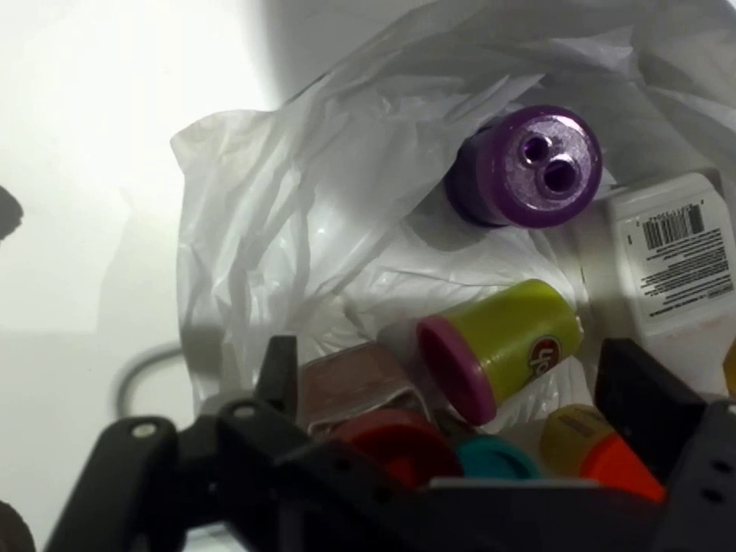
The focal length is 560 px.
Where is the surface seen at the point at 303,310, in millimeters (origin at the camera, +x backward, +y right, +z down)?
(-236, -27, 15)

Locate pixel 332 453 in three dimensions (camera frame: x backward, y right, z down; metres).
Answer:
(-0.094, -0.006, 0.030)

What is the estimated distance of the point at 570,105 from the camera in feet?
0.820

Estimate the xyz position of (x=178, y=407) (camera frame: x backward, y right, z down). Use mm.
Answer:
(-256, -88, 61)

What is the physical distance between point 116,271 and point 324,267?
0.317 ft

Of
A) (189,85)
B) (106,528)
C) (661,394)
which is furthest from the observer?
(189,85)

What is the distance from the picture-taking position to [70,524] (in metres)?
0.083

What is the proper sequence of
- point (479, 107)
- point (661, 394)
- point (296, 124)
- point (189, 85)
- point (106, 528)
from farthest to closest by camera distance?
1. point (189, 85)
2. point (479, 107)
3. point (296, 124)
4. point (661, 394)
5. point (106, 528)

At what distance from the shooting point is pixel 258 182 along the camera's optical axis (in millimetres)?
187

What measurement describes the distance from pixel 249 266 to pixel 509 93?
0.399ft

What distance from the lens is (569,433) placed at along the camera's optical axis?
256 millimetres

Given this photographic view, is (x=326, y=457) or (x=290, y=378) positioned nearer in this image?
(x=326, y=457)

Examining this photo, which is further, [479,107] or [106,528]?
[479,107]

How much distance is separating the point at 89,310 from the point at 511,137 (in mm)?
193

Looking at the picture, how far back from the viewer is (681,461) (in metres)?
0.095

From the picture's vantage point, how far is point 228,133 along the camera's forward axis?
6.98 inches

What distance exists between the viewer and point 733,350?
0.923 ft

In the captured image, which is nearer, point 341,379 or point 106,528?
point 106,528

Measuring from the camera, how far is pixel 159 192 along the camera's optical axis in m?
0.246

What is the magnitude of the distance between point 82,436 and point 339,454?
20.5 cm

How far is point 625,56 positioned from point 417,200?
3.73 inches

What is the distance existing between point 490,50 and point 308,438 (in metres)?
0.169

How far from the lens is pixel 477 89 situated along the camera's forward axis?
22.4 centimetres
